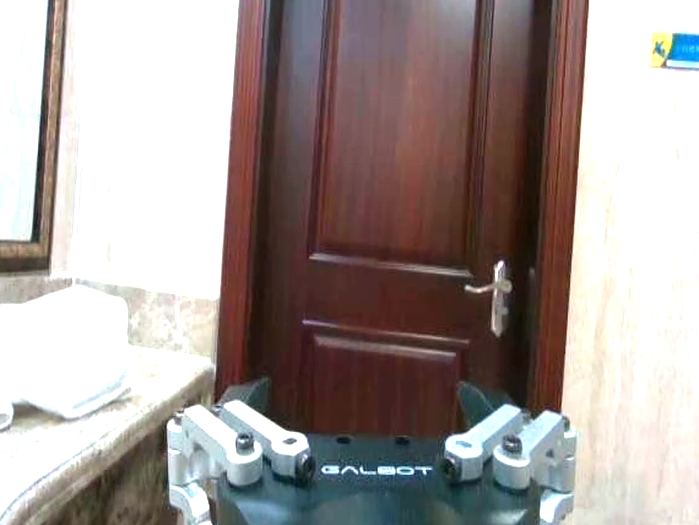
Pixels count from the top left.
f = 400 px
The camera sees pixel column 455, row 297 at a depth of 41 inches.
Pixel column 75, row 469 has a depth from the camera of 19 inches.
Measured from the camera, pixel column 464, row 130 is 41 inches away.
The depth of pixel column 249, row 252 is 37 inches.
